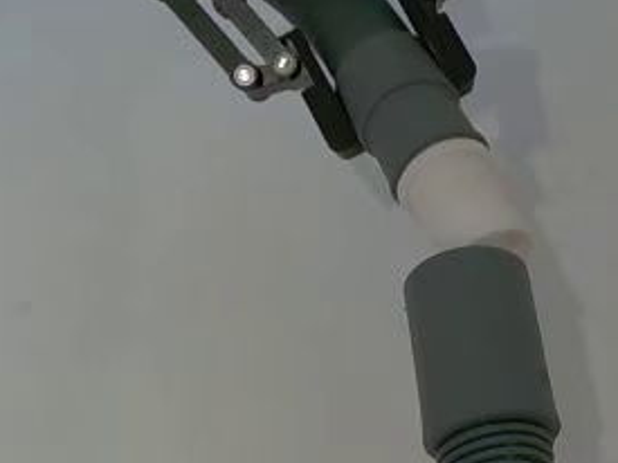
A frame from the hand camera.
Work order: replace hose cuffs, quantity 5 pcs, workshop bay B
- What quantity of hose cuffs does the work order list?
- 5 pcs
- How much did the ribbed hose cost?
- Can't tell from the photo.
- Identify whichever of the point at <475, 349> and point <192, 376> lies farther from the camera.
- Point <192, 376>.
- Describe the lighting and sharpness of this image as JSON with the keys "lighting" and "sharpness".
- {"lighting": "dim", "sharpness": "slightly soft"}
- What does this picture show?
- A gripper holds a dark grey tube with a pale end close to a thick grey hose cuff that has ribbing at its base, against a plain greyish surface.
